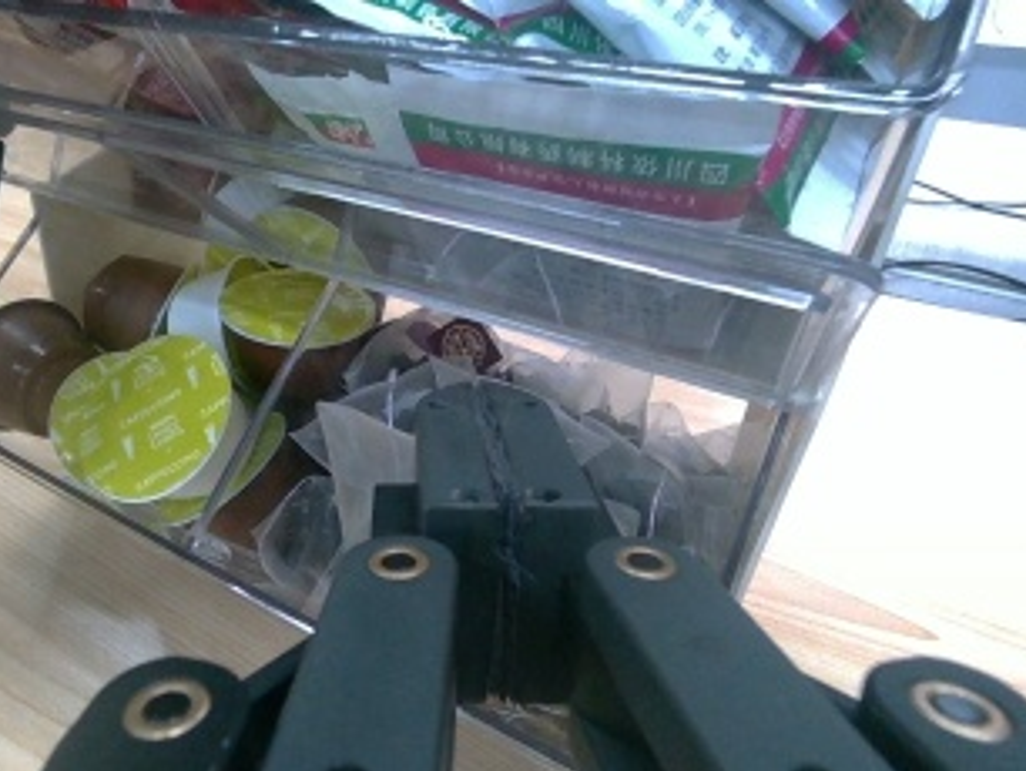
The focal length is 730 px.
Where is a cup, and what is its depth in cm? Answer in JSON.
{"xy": [132, 286], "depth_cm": 27.4}
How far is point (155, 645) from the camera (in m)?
0.260
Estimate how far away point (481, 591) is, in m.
0.082
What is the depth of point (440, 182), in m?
0.132
